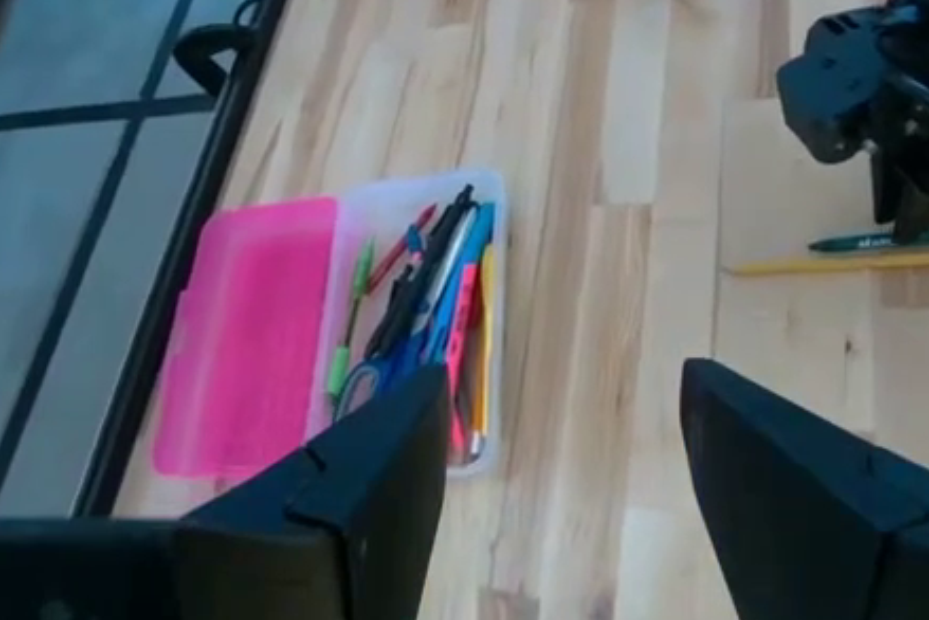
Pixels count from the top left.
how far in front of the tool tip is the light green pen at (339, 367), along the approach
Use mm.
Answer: 333 millimeters
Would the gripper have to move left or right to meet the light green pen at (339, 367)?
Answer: Left
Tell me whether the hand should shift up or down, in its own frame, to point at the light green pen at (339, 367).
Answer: Down
